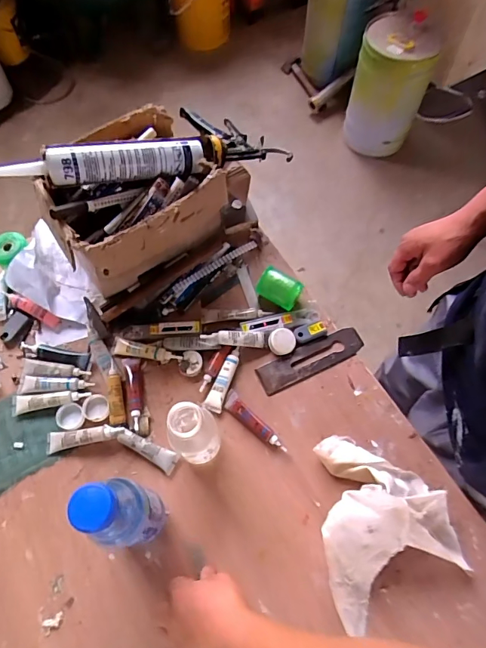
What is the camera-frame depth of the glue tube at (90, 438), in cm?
58.0
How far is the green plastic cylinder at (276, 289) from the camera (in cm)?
67.2
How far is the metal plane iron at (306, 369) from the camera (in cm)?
63.4
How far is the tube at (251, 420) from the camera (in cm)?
58.7
